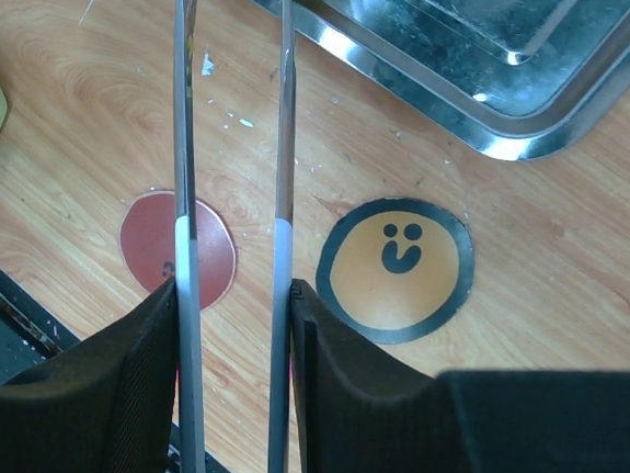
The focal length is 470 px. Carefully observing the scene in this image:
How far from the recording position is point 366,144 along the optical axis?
267 millimetres

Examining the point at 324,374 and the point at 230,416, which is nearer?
the point at 324,374

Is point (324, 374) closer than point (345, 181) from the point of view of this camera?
Yes

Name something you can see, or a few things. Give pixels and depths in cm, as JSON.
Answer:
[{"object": "orange smiley coaster", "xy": [397, 267], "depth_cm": 27.6}]

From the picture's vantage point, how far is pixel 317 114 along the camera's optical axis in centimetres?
26.9

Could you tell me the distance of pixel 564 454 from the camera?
33 millimetres

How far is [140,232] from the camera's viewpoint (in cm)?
31.1

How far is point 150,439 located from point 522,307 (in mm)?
225

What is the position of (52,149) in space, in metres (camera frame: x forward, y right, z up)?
(0.314, -0.188, 0.062)

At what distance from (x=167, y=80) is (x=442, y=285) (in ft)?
0.673

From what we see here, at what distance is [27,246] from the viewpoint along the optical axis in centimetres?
33.7

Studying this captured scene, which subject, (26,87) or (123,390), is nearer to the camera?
(123,390)

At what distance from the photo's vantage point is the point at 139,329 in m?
0.096

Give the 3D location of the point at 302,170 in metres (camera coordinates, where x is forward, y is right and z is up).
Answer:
(0.278, -0.008, 0.039)

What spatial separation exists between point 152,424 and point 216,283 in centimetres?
21.2

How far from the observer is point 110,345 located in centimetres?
8.7

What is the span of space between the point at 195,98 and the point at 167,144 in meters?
0.035

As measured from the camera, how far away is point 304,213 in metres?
0.283
